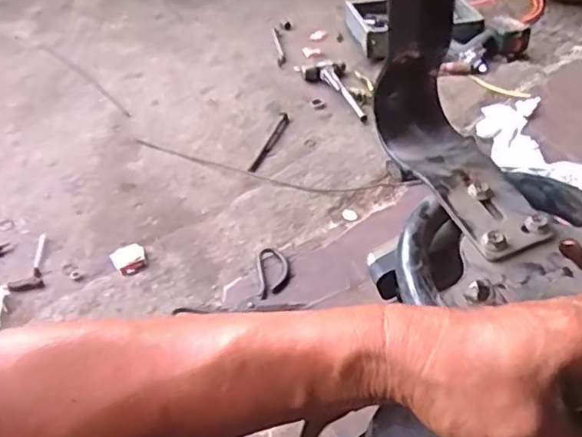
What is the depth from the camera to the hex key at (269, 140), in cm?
138.9
